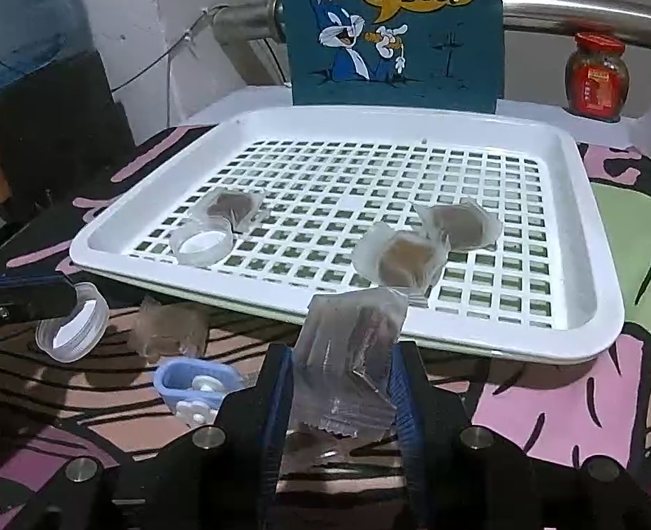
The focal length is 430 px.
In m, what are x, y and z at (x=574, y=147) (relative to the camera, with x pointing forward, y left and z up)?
(0.286, -0.194, 0.090)

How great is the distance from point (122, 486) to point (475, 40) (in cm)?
49.3

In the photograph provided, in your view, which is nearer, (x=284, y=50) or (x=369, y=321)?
(x=369, y=321)

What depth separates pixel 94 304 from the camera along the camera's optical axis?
0.180m

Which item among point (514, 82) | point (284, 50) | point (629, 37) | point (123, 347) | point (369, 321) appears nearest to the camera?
point (369, 321)

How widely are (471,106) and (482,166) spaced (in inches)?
6.81

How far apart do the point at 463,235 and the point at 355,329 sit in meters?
0.129

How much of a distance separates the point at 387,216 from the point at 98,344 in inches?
7.86

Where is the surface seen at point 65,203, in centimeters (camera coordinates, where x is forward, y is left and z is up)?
(39.1, 27.6, 6.2)

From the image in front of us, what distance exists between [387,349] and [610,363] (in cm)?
13.1

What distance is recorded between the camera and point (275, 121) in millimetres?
415

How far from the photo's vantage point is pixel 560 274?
21.4cm

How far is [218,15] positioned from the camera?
593 mm

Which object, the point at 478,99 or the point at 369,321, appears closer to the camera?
the point at 369,321

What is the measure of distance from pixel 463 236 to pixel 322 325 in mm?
133

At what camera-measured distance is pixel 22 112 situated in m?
0.415

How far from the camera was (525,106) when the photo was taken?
19.01 inches

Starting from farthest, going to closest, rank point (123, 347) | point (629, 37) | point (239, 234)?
point (629, 37) > point (239, 234) > point (123, 347)

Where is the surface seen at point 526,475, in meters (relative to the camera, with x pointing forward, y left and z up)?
(0.066, -0.037, -0.039)

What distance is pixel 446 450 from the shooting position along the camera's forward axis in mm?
78

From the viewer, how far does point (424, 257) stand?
0.700 feet

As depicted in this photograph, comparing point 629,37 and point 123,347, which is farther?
point 629,37

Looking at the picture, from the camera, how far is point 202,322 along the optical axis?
0.218 m
